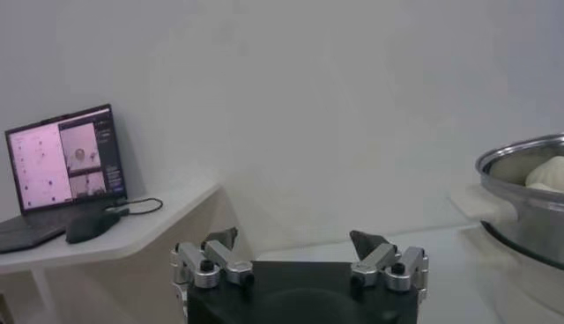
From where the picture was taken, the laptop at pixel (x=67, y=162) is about 78 cm away.
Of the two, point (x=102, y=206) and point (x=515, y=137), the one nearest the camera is point (x=515, y=137).
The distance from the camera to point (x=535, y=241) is 28 cm.
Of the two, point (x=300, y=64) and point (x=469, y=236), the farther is point (x=300, y=64).
